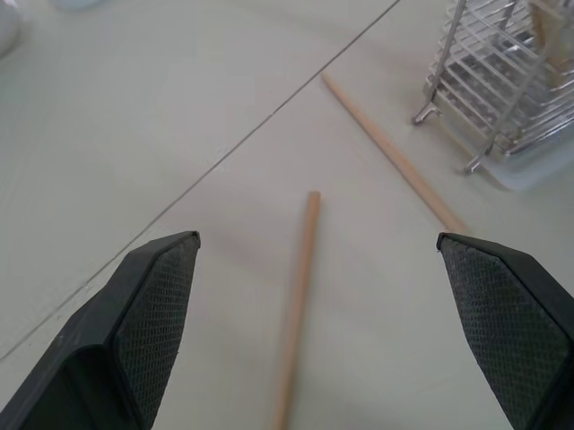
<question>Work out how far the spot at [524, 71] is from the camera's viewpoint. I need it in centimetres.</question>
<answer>Close to 18.8 centimetres.</answer>
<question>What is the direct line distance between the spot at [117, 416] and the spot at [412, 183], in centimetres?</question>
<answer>~21.0 centimetres</answer>
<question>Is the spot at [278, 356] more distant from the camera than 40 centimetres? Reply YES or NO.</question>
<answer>NO</answer>
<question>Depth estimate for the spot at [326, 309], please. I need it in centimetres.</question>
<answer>I'd say 19.8 centimetres.</answer>
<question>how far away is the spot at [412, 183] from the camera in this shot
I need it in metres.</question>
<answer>Looks like 0.231 metres.</answer>
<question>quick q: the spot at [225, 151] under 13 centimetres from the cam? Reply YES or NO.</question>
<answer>NO</answer>
